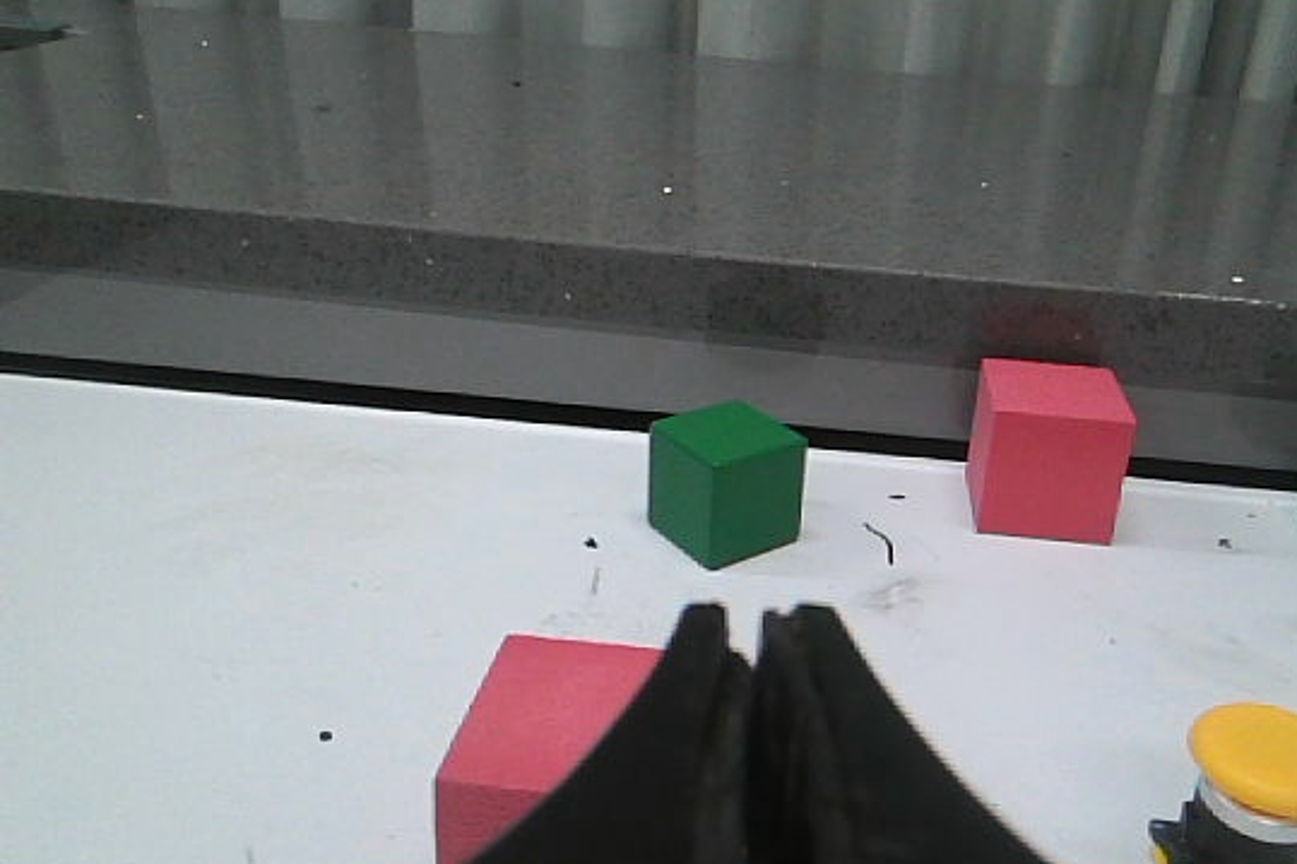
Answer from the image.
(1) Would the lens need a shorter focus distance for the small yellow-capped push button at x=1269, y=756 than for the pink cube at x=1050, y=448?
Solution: yes
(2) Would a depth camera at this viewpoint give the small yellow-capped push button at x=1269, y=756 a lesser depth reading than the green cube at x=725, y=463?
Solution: yes
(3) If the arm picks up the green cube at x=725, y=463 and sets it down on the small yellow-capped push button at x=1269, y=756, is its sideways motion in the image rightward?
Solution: yes
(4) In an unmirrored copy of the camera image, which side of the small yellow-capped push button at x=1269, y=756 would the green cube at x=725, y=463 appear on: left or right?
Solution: left
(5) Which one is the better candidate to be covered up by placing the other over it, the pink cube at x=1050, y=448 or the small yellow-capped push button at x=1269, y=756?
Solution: the small yellow-capped push button
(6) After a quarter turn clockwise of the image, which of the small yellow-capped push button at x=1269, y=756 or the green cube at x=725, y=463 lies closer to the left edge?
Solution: the small yellow-capped push button
